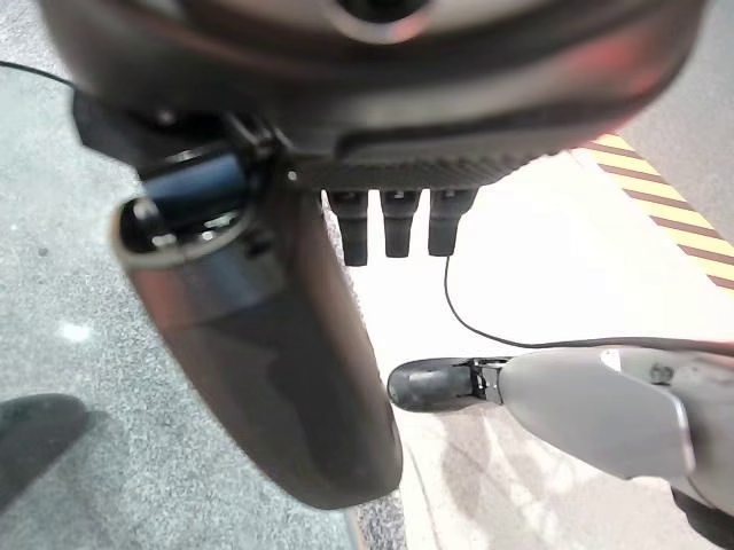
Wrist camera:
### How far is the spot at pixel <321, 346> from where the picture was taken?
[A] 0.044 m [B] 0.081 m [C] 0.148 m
B

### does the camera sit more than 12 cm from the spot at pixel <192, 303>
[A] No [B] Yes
A

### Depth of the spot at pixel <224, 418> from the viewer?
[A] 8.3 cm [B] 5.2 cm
A

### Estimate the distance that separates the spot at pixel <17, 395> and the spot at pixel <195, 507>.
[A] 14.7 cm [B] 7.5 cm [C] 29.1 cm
C

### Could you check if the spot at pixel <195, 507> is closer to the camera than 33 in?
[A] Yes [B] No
A

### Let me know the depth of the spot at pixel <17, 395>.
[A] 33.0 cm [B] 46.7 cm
B

